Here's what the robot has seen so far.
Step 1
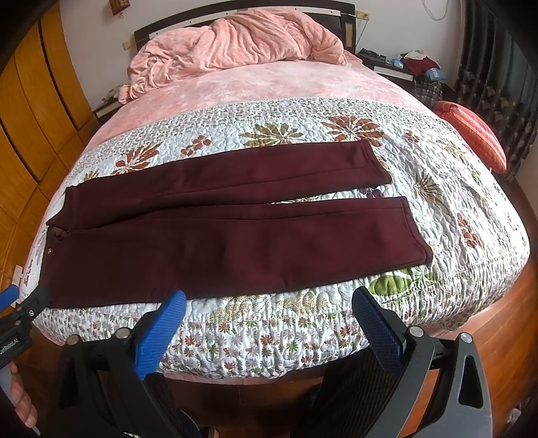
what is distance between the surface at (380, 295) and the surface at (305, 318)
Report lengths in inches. 4.2 inches.
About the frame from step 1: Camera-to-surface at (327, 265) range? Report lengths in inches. 10.6 inches.
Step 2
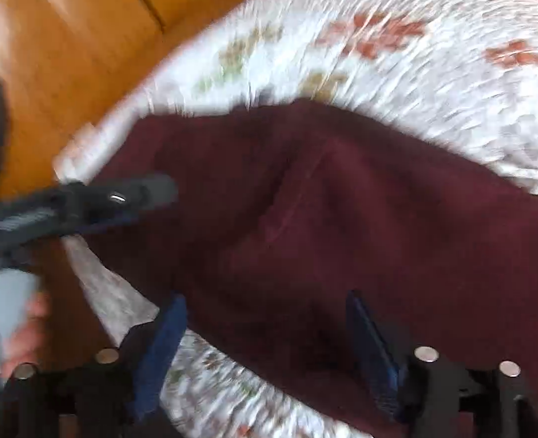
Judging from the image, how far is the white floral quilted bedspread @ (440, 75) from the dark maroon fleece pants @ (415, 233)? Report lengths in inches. 7.3 inches.
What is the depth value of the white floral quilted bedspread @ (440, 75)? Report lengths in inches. 9.7 inches.
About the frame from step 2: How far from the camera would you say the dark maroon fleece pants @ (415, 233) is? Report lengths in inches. 6.9 inches.
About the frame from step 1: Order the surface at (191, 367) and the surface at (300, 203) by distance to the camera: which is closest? The surface at (191, 367).
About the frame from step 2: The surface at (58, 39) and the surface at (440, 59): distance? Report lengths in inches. 64.9 inches.
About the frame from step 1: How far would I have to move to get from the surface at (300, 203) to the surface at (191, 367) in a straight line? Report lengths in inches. 11.6 inches.
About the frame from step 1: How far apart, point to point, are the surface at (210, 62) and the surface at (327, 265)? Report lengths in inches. 50.1 inches.
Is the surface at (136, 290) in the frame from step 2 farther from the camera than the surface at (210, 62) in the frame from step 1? No.
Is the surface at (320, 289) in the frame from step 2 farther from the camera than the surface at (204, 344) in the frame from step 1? No.
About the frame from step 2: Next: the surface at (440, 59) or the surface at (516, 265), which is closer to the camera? The surface at (516, 265).
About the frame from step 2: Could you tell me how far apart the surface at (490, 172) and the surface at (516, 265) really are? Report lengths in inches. 2.8 inches.
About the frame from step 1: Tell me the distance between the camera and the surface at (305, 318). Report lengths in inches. 9.3 inches.
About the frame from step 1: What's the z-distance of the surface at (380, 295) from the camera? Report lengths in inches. 9.3 inches.
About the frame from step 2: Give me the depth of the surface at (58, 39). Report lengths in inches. 41.8 inches.
